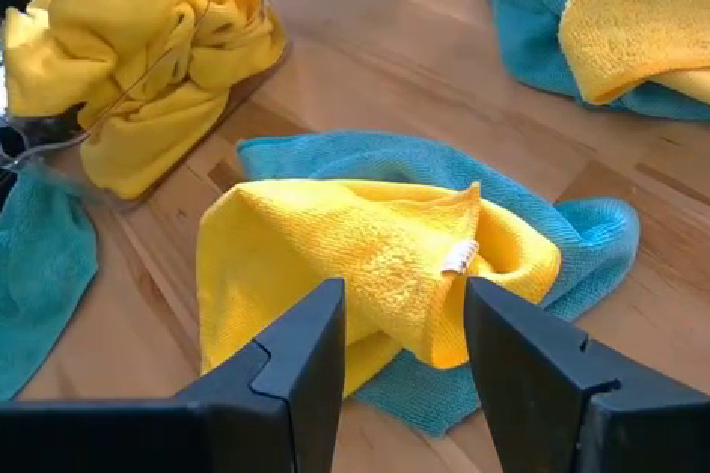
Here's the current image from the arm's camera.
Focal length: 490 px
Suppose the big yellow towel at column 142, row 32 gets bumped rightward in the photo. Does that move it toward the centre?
yes

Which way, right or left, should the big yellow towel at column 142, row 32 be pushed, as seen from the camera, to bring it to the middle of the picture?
right

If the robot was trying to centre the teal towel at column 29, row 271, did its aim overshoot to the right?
yes

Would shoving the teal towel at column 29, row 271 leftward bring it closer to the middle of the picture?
no

